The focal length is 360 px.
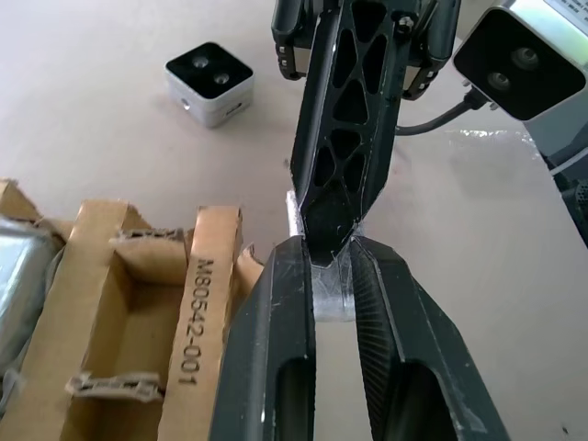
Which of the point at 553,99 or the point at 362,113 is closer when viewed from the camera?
the point at 362,113

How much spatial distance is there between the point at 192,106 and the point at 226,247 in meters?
0.11

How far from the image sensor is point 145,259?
0.14m

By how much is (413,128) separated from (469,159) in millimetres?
42

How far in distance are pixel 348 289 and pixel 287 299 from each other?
0.125ft

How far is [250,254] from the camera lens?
0.14 meters

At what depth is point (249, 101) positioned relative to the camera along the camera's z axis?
226 mm

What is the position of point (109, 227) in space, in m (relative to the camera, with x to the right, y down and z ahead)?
(-0.070, 0.002, 0.136)

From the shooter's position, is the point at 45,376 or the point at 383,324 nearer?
the point at 383,324

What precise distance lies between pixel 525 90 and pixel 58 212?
0.664 feet

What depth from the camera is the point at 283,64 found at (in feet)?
0.42

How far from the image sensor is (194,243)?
13.9cm

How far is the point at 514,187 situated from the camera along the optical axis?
225mm

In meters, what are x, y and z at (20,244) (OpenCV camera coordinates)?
(-0.087, 0.007, 0.114)

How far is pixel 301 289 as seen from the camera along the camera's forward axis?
6.9 centimetres

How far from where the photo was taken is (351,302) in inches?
3.95

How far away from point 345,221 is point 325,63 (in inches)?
1.68

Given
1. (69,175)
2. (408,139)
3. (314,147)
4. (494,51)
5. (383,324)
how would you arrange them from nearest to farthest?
(383,324) → (314,147) → (494,51) → (69,175) → (408,139)

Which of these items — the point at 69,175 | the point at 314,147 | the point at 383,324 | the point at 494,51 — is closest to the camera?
the point at 383,324

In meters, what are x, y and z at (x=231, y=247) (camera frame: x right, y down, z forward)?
(-0.024, 0.010, 0.137)

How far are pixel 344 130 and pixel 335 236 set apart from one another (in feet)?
0.09

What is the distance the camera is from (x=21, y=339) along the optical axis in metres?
0.11

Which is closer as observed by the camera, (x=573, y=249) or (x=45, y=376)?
(x=45, y=376)
